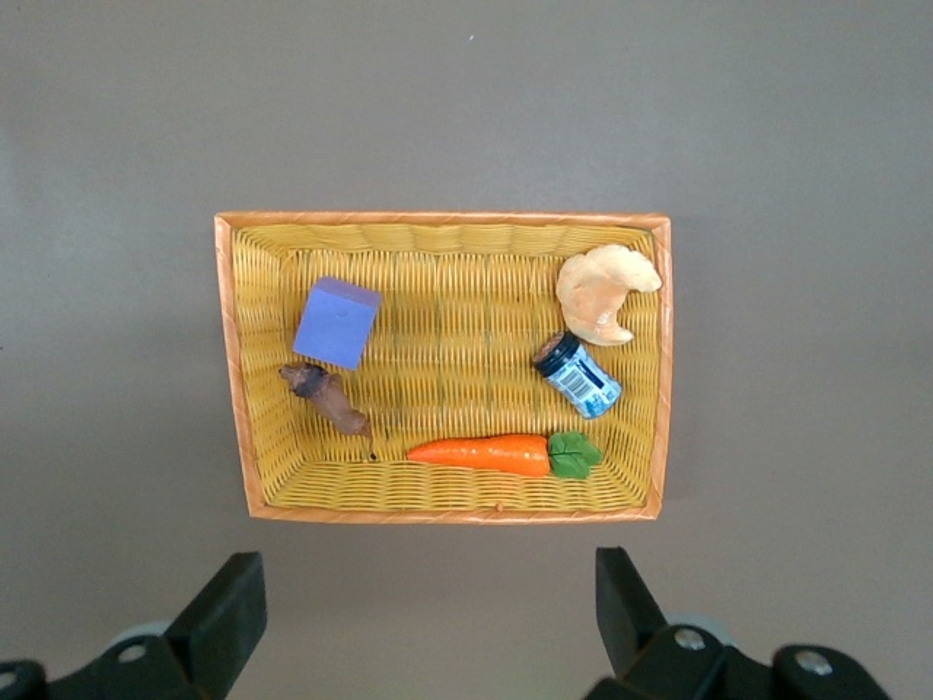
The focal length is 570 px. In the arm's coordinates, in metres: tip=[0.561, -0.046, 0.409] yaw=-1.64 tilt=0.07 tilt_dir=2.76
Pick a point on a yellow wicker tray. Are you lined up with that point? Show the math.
Yellow wicker tray: pixel (464, 280)
Where the gripper would land: (463, 336)
Error right in the image ≈ 0.001 m
Error up in the image ≈ 0.055 m
Image right, in the arm's axes = (cos(yaw), sin(yaw)) = (cos(-1.64), sin(-1.64)) = (-0.069, -0.998)
Image up, in the arm's axes = (-sin(yaw), cos(yaw)) = (0.998, -0.069)
Move = error right × image right + error up × image up = 0.001 × (-0.069, -0.998) + 0.055 × (0.998, -0.069) = (0.055, -0.005) m
New position = tip + move = (0.561, -0.046) + (0.055, -0.005) = (0.616, -0.051) m
Distance to move = √(0.055² + (-0.005)²) = 0.055 m
Lined up (within 0.02 m)? 0.055 ≥ 0.02, so no
